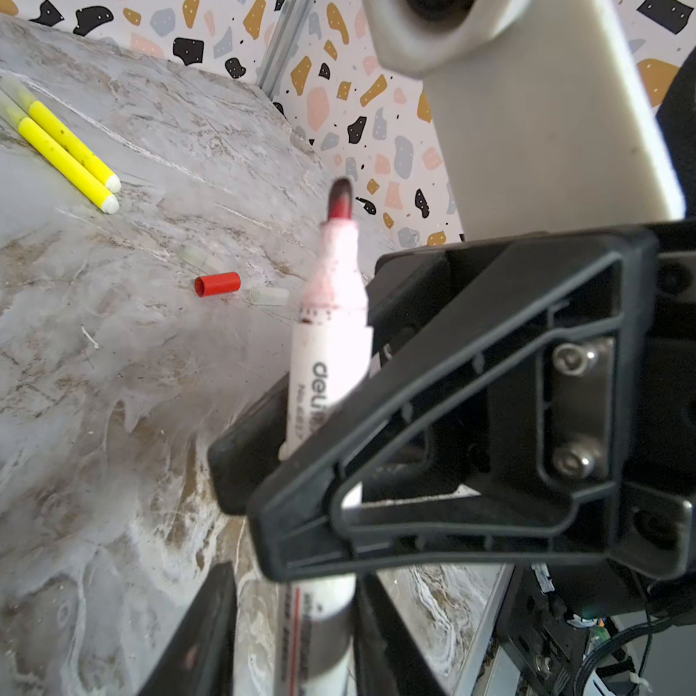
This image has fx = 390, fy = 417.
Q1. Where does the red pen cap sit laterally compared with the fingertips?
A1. Something like 6.3 cm to the left.

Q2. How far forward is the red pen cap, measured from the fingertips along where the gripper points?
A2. 26.5 cm or so.

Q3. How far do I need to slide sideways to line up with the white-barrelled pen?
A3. Looks like 0.6 cm to the right.

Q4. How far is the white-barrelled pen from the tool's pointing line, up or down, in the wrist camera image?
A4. Target offset 6.1 cm up.

